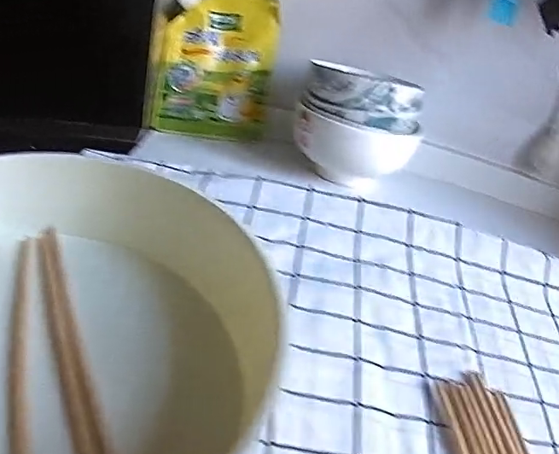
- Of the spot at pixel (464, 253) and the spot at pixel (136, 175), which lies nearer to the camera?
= spot at pixel (136, 175)
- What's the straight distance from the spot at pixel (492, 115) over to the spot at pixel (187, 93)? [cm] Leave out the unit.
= 37.1
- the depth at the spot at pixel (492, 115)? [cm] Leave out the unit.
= 61.5
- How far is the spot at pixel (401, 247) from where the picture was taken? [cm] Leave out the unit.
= 46.4
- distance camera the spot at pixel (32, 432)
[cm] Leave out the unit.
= 21.3
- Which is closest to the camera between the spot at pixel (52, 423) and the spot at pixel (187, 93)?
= spot at pixel (52, 423)
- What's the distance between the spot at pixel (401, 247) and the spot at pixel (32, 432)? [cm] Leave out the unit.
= 34.7
